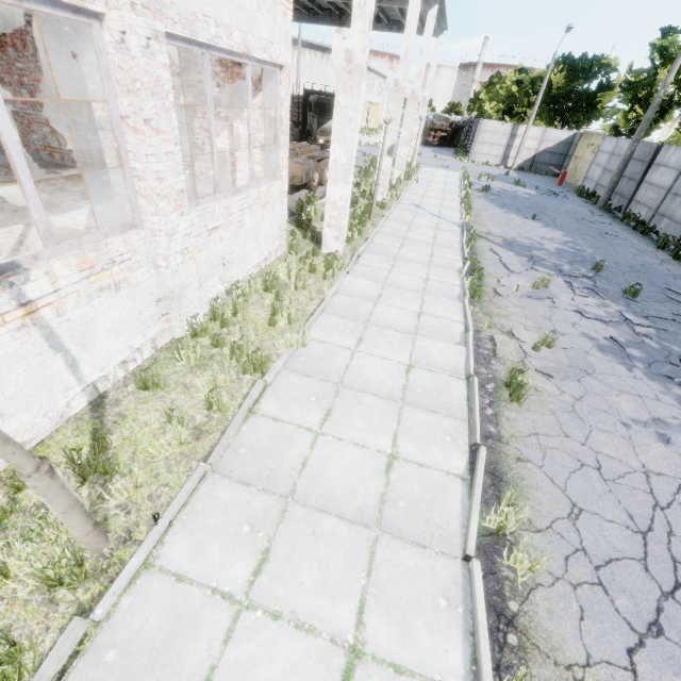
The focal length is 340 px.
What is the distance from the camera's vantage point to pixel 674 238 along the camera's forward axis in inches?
599

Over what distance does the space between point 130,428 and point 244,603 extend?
2.54m

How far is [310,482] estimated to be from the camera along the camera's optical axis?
13.0ft

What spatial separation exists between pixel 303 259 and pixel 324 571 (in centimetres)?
723

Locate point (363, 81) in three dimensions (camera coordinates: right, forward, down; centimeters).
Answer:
(51, 762, -580)

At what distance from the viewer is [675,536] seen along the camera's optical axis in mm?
3945

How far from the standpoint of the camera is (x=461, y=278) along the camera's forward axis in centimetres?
952

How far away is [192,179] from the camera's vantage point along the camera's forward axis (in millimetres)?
9055

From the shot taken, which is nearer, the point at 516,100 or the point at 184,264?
the point at 184,264

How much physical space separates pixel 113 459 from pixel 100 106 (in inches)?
164

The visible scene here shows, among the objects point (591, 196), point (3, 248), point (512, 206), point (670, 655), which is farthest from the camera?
point (591, 196)

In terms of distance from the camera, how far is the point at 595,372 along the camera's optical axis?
6.48m

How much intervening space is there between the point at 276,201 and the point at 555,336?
692 cm

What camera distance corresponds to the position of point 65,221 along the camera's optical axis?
6406mm

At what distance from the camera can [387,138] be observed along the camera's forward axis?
14.0 meters

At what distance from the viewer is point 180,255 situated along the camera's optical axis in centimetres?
522

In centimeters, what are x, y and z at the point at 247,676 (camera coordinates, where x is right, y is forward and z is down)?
(-71, 261, 257)

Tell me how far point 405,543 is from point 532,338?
5451 mm

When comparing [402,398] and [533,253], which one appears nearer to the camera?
[402,398]

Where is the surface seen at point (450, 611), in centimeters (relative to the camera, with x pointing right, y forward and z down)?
(100, 310, 247)

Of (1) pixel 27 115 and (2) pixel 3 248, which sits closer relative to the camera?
(2) pixel 3 248

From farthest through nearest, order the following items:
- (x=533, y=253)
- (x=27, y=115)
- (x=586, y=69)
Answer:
1. (x=586, y=69)
2. (x=533, y=253)
3. (x=27, y=115)

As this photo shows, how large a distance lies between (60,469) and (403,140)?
20924 millimetres
